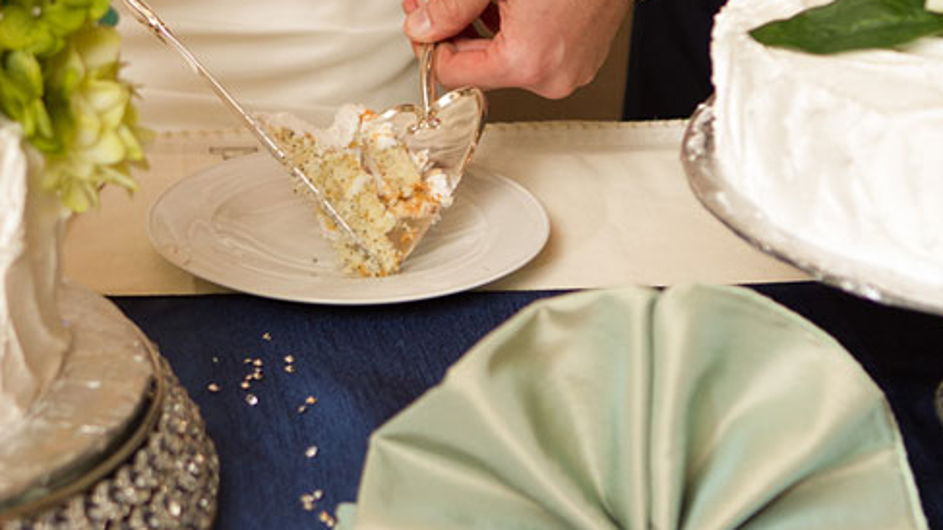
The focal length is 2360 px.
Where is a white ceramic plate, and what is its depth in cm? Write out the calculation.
Location: (299, 256)
Edges: (148, 229), (543, 244)
Size in the image = sqrt((543 - 148)^2 + (244 - 229)^2) = 395 px
Actual size: about 19.7 cm
Distance = focal length * actual size / size in the image = 2360 * 19.7 / 395 = 117.7 cm
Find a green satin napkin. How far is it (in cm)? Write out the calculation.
Location: (638, 461)
Edges: (359, 484), (899, 438)
Size in the image = sqrt((899 - 359)^2 + (484 - 438)^2) = 542 px
Actual size: about 21.4 cm
Distance = focal length * actual size / size in the image = 2360 * 21.4 / 542 = 93.2 cm
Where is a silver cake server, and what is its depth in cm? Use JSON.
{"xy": [235, 105], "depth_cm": 116.0}
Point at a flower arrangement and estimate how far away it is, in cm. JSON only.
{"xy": [60, 55], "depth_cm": 91.4}
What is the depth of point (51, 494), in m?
0.889
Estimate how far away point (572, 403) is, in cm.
94.3
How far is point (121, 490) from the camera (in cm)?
91.1
